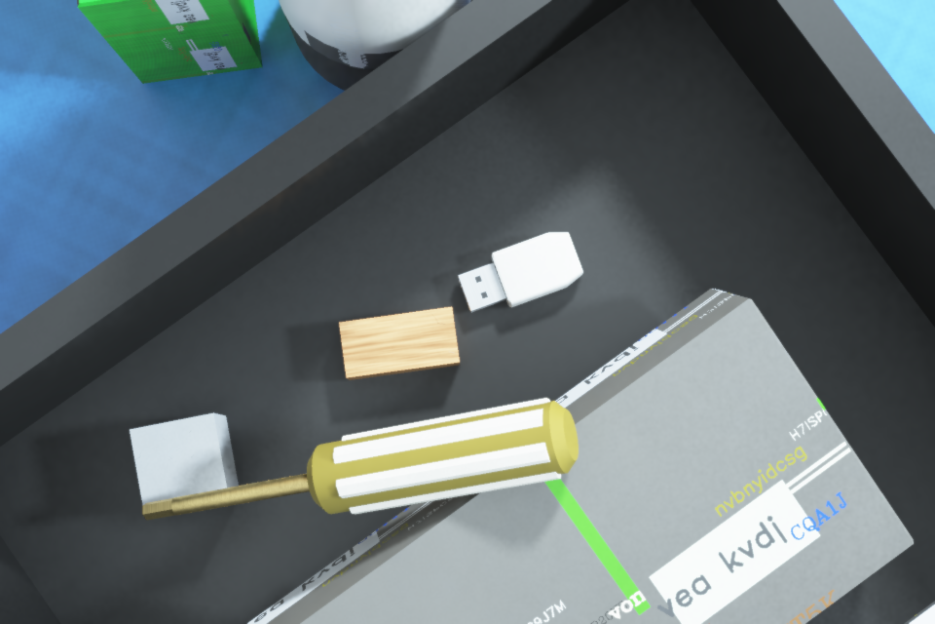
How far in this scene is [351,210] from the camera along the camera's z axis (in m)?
0.535

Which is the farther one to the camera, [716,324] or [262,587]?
[262,587]

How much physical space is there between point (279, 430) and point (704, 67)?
17.7 centimetres

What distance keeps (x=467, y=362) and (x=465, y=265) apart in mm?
30

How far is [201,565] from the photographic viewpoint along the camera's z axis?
0.525 m

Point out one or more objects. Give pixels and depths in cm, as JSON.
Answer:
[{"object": "screwdriver", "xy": [416, 462], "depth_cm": 46.3}, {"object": "USB stick", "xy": [523, 272], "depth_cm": 52.3}]

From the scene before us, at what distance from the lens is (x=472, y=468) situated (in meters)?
0.458

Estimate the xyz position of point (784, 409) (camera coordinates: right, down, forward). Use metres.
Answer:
(0.090, 0.027, 0.478)

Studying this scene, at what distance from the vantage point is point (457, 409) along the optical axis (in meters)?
0.529

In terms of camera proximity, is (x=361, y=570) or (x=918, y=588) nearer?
(x=361, y=570)

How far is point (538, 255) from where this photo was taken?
52.4 cm

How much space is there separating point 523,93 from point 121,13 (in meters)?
0.136

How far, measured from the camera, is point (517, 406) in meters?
0.465

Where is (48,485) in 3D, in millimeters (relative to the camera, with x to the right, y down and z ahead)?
(-131, 54, 527)

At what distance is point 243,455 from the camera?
528 millimetres

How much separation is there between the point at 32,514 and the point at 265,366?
0.085 metres

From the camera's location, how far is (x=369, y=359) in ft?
1.696
